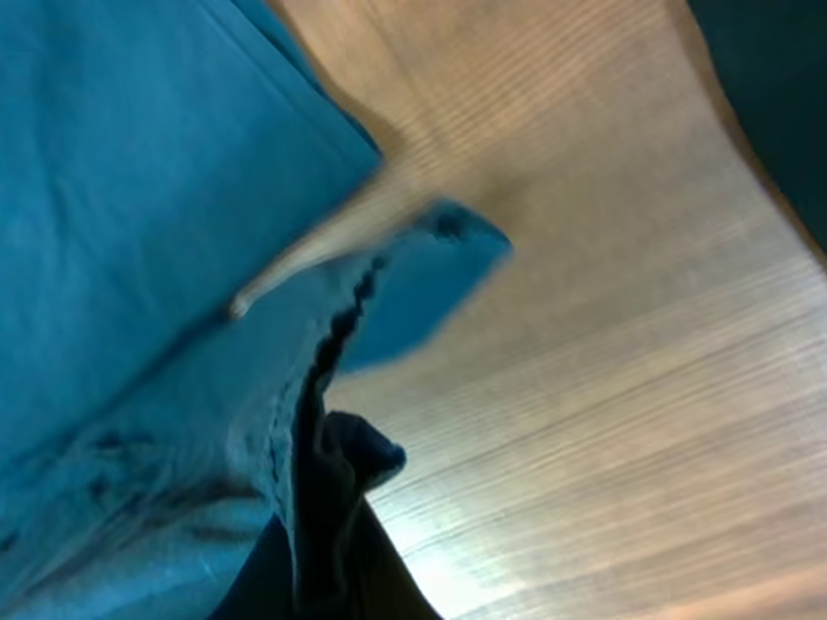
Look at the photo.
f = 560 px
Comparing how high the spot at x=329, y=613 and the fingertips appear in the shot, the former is lower.
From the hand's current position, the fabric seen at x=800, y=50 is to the right.
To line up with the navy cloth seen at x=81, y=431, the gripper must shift left.
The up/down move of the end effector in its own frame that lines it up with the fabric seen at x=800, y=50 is 0.07 meters up.
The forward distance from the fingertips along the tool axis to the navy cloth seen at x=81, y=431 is 0.22 meters.
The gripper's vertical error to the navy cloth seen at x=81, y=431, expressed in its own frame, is 0.15 meters down.
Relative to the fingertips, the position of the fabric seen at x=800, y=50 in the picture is higher.
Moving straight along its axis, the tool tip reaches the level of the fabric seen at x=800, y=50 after 0.15 meters.
